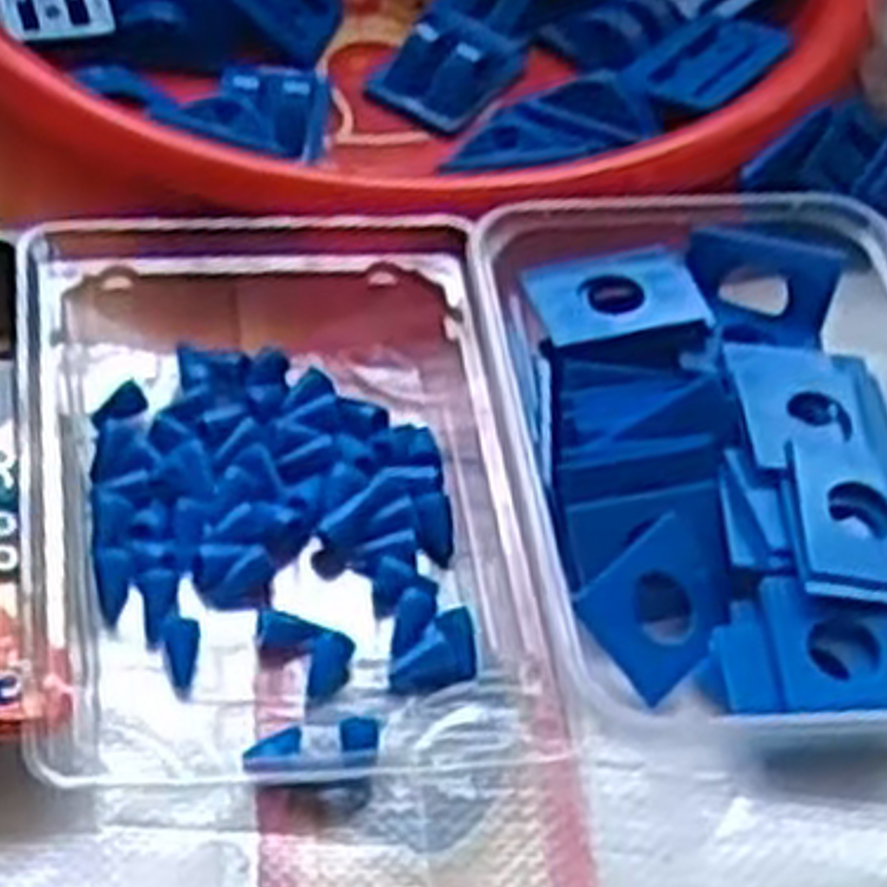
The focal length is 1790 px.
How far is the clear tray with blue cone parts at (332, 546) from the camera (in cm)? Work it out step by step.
Opposite edges: (294, 222), (294, 786)
Real span ≈ 14.0 cm
Span in pixels = 786 - 222 = 564 px
Depth = focal length × real span / span in pixels = 1790 × 14.0 / 564 = 44.4 cm
